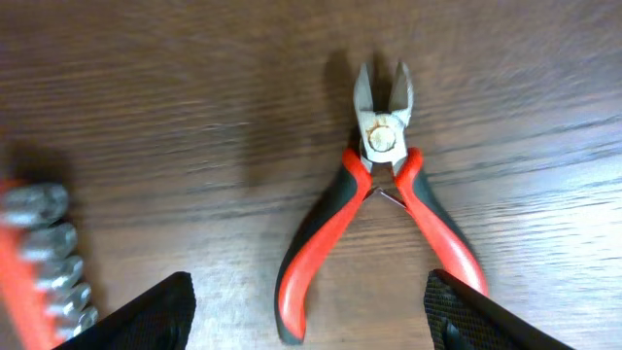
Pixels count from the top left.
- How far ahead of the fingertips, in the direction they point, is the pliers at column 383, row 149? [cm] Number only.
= 1.9
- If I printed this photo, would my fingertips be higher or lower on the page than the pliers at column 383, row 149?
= Lower.
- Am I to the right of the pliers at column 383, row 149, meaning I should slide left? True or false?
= False.
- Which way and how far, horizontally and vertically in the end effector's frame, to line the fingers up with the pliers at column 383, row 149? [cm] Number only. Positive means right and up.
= (2.3, 3.7)
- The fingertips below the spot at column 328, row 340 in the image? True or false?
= False.
